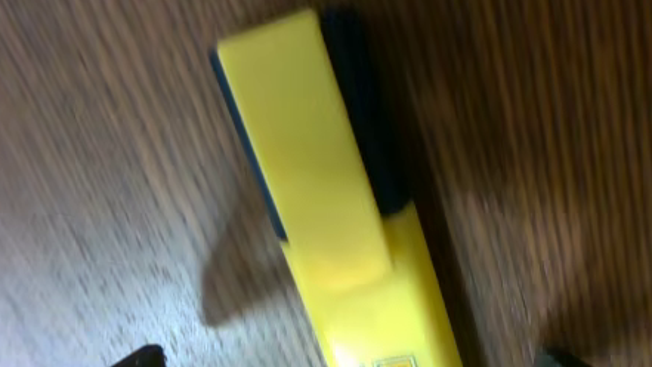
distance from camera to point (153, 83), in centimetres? 9.1 cm
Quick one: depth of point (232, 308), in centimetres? 10.5 cm
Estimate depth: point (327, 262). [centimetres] 8.0 cm
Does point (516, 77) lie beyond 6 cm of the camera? Yes
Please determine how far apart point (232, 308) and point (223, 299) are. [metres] 0.003 m
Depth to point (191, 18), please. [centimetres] 8.6 cm
